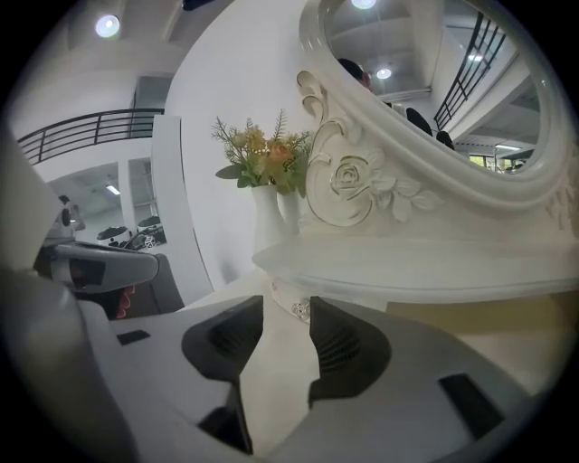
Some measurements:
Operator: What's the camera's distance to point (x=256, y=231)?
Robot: 0.300 metres
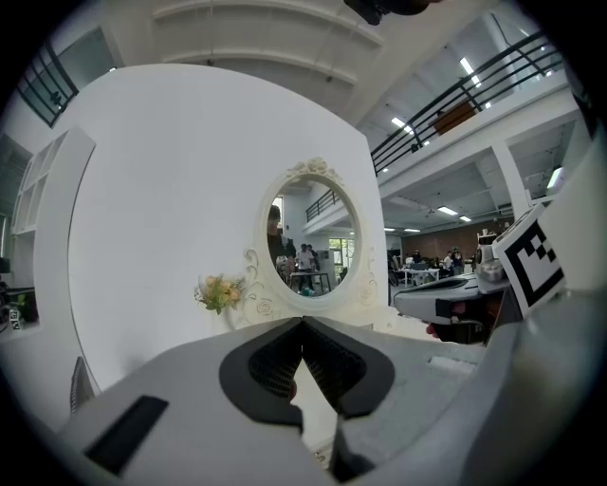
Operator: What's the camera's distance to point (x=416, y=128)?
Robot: 2.030 metres
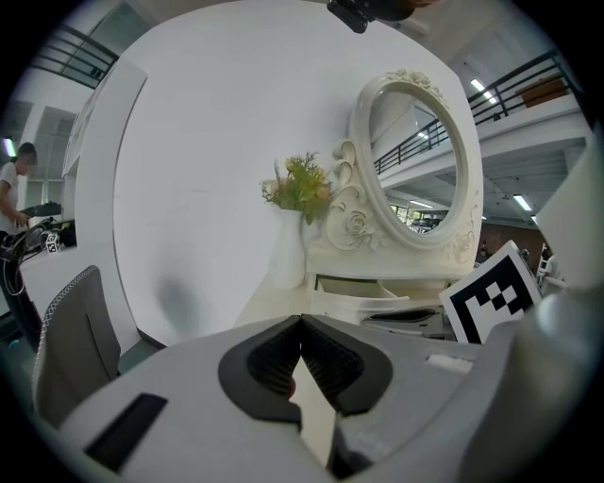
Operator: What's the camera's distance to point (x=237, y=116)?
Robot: 0.348 metres
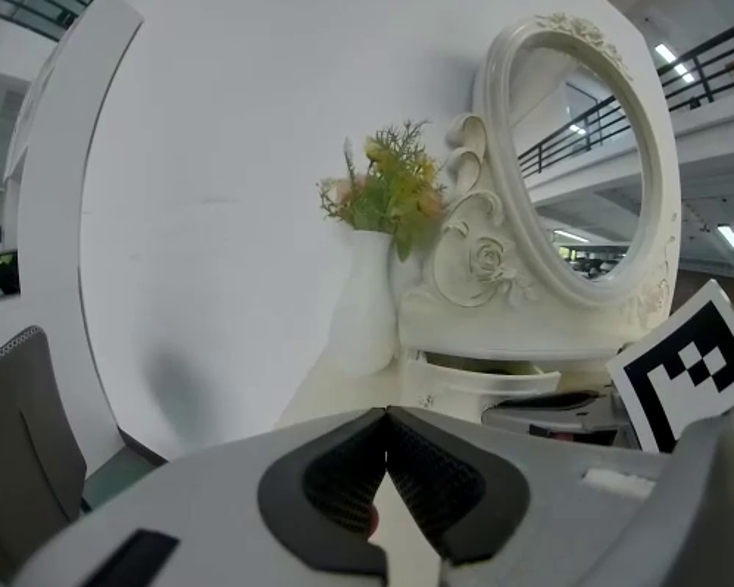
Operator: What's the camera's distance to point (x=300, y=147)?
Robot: 0.335 metres
